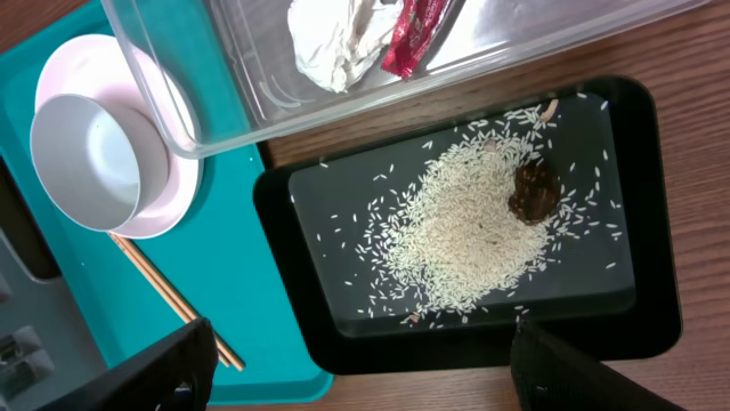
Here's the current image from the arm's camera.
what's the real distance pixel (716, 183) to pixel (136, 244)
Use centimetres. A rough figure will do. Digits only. 51
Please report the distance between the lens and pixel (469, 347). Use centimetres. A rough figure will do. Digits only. 31
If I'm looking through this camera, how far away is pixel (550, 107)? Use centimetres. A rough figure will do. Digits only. 25
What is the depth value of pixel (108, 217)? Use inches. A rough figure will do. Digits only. 14
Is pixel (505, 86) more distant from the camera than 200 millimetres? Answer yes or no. yes
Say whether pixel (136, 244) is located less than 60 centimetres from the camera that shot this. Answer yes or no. yes
